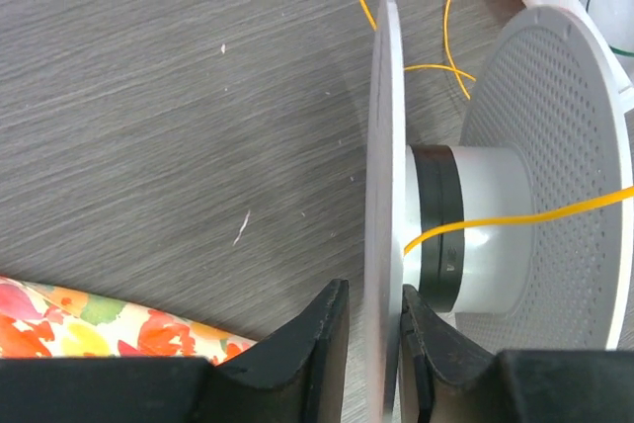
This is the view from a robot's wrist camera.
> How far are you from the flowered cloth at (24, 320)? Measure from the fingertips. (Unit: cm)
22.5
